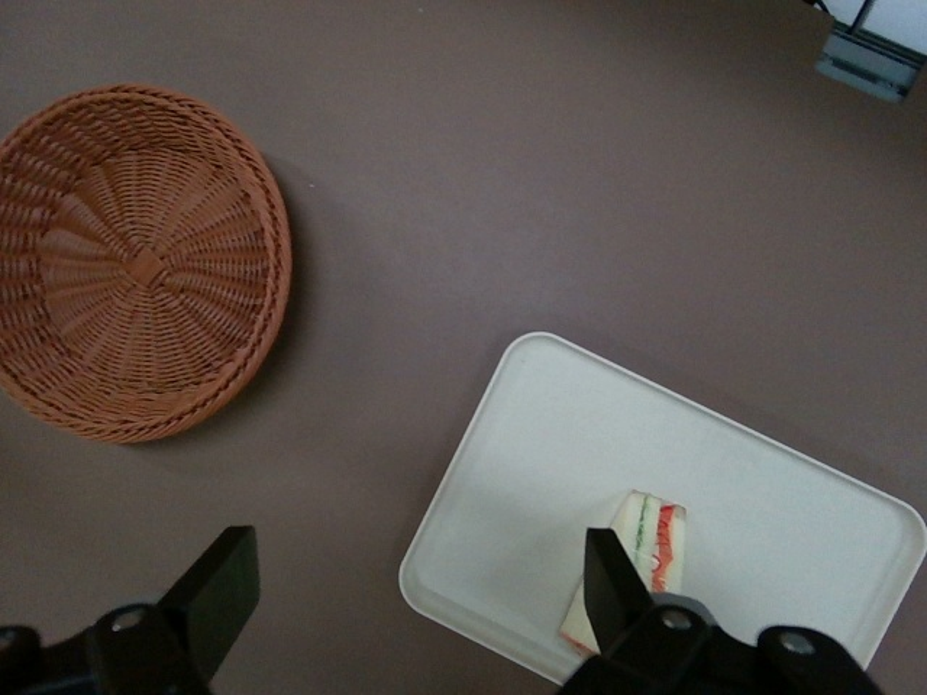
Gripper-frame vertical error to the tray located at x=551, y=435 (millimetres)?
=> 69 down
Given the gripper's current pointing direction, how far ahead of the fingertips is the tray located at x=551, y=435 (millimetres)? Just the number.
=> 311
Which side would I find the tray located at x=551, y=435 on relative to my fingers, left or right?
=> right
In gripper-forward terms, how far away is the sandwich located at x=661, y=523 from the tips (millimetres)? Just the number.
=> 275
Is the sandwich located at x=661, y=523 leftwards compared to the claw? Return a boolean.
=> false
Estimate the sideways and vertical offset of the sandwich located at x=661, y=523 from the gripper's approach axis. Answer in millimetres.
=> 172 right, 133 down
